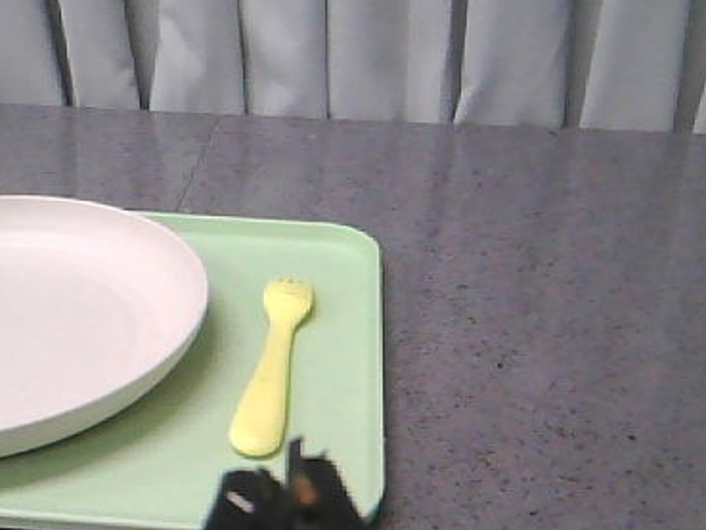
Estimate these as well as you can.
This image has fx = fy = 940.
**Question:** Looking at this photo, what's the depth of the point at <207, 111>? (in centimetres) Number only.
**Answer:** 78.6

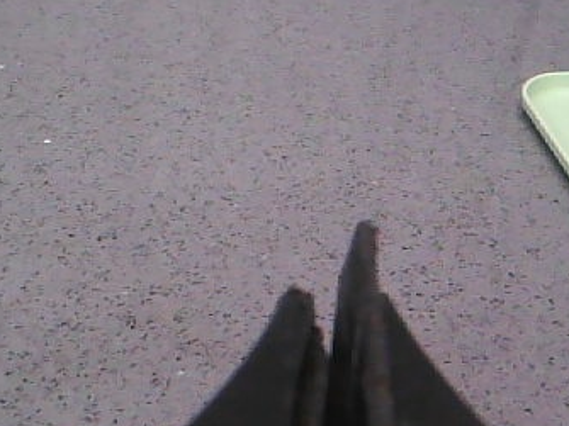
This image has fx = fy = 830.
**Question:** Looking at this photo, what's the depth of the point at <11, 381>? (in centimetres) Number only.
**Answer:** 34.6

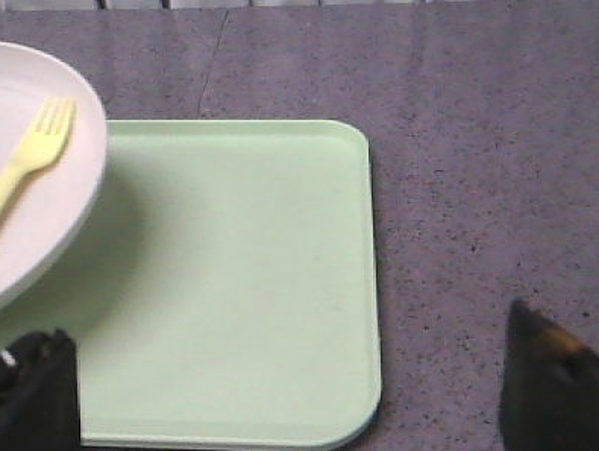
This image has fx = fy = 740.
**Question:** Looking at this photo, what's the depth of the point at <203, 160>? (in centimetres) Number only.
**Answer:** 51.3

